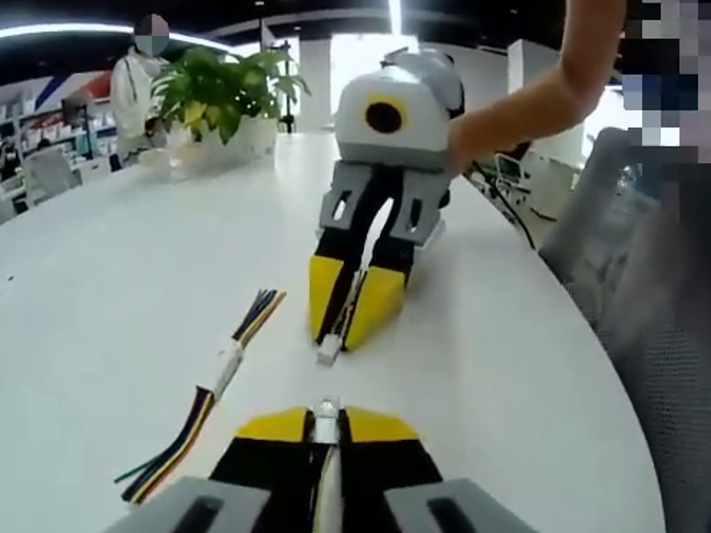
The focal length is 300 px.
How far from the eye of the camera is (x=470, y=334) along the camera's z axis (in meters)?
0.176

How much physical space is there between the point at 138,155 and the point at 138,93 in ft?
1.061

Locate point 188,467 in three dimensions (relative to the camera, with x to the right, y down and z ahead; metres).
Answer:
(-0.066, 0.083, 0.088)

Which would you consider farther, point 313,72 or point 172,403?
point 313,72

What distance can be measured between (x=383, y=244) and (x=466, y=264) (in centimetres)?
11.9

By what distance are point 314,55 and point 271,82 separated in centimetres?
515.5

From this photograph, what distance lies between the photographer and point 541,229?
2.646m

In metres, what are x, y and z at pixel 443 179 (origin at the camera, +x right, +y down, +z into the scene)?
(0.062, -0.060, 0.196)

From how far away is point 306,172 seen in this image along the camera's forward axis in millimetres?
593

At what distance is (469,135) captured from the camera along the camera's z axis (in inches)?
9.45

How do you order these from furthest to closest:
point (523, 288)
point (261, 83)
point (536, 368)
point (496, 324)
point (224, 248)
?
point (261, 83) → point (224, 248) → point (523, 288) → point (496, 324) → point (536, 368)

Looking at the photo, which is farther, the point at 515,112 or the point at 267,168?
the point at 267,168

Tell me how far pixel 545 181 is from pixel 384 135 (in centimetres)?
371.7

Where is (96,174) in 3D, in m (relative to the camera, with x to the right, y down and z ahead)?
(-2.548, -0.943, 2.060)

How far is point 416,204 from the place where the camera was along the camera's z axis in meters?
0.193

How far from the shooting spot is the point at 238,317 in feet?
0.592

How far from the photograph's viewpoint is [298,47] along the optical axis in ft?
14.368

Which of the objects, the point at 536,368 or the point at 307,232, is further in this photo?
the point at 307,232

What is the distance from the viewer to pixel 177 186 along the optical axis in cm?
50.8

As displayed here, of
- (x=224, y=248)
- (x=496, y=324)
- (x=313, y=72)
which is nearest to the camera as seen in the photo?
(x=496, y=324)

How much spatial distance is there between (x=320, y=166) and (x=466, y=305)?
1.785ft

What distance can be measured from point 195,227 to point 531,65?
18.536 ft

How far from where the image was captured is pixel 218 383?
0.429 feet
